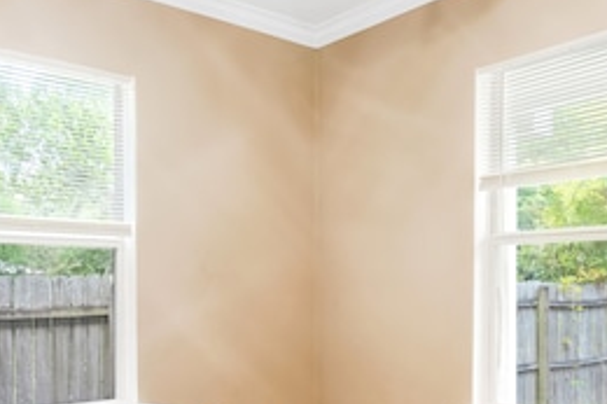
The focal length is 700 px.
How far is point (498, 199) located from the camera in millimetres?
3144

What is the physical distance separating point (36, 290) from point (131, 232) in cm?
50

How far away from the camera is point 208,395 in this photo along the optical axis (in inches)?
135

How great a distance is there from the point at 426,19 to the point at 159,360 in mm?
2078

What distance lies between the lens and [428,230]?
11.0 ft

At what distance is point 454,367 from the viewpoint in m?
3.18

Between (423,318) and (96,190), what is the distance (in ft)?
5.42

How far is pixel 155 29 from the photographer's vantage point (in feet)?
11.5

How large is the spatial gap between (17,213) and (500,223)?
2.10m

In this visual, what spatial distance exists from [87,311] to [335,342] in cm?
134

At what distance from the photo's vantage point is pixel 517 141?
3082mm

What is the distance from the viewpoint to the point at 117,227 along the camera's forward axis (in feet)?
10.7

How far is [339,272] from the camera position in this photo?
3821 millimetres

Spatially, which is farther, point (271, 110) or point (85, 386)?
point (271, 110)

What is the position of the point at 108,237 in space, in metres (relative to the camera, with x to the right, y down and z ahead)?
(-0.89, 0.18, 3.25)

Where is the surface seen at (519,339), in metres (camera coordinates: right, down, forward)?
(0.98, 0.63, 3.06)

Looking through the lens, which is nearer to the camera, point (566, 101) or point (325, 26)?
point (566, 101)

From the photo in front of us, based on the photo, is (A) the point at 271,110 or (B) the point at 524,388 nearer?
(B) the point at 524,388

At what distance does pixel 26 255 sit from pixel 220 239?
0.94 metres

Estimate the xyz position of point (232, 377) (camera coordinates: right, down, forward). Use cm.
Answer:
(-37, 91, 353)

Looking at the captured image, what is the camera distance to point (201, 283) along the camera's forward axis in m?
3.50
